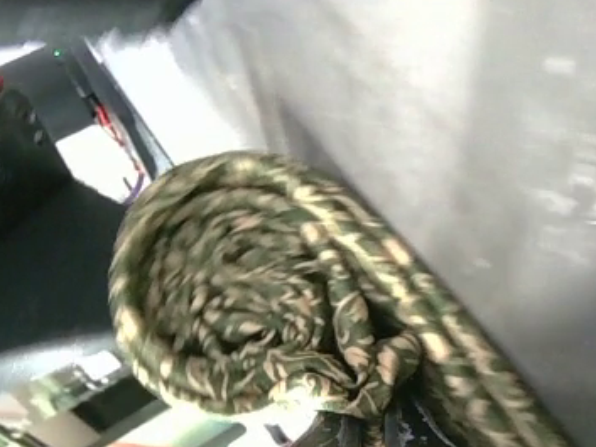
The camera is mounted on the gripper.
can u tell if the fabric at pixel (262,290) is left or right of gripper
For the fabric at pixel (262,290), it's left.
